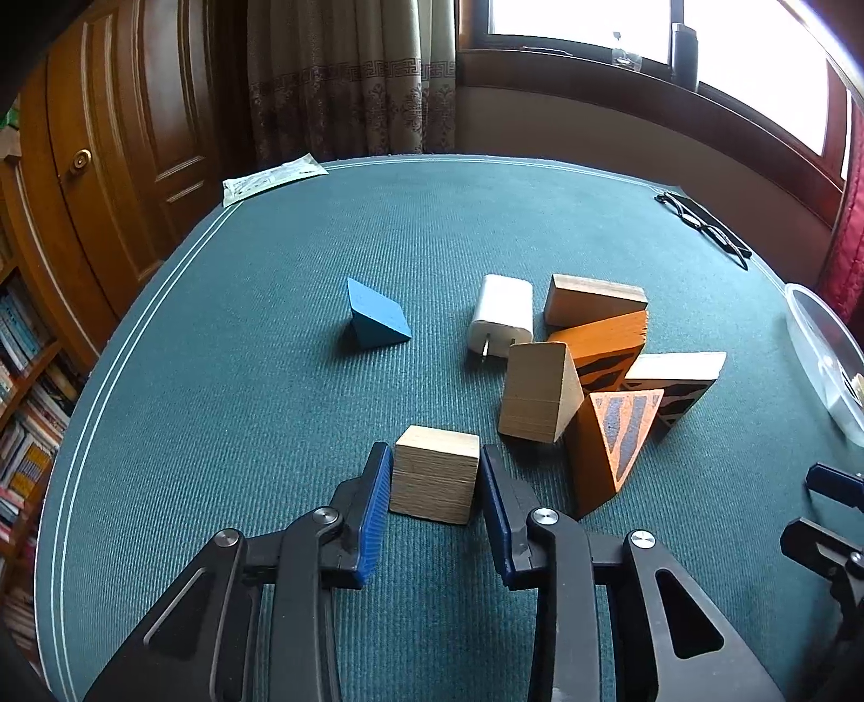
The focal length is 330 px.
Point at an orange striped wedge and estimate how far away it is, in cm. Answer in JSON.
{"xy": [611, 443], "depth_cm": 10.1}
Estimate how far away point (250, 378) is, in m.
0.16
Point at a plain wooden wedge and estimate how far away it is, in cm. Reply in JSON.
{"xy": [540, 392], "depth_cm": 12.4}
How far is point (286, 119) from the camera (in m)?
0.67
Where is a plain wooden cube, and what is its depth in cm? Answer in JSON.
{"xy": [435, 476], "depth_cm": 11.2}
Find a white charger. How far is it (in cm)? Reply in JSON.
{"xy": [503, 316], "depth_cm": 15.3}
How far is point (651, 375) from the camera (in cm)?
13.6
